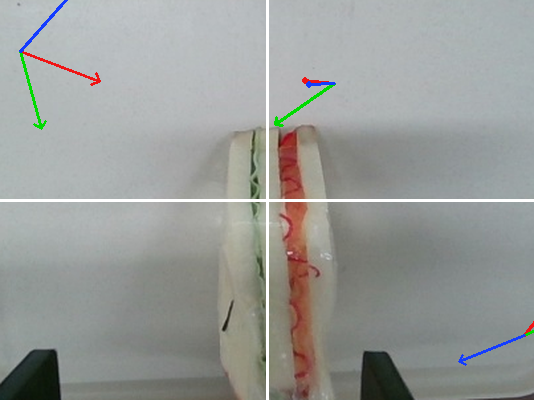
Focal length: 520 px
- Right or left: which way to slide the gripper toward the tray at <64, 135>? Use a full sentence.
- Relative to my fingers, the tray at <64, 135> is on my left.
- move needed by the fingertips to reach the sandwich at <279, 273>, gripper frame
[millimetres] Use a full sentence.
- The displacement from the fingertips to the sandwich at <279, 273> in the end-effector frame is 25 millimetres right, 3 millimetres up and 75 millimetres forward.
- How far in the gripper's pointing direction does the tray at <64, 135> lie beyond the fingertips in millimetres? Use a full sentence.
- Ignoring sideways offset, the tray at <64, 135> is ahead of the fingertips along the gripper's axis by 137 millimetres.
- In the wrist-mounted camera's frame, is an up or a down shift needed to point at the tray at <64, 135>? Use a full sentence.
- Pointing the TCP at the tray at <64, 135> means moving it in the image up.
